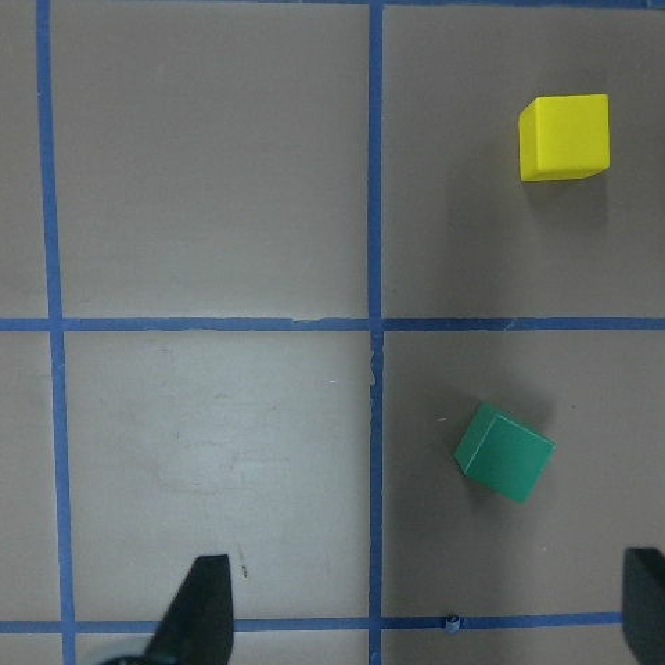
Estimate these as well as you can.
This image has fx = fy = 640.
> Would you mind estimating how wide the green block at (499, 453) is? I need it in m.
About 0.059 m
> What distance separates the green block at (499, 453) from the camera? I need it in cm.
About 45.0 cm
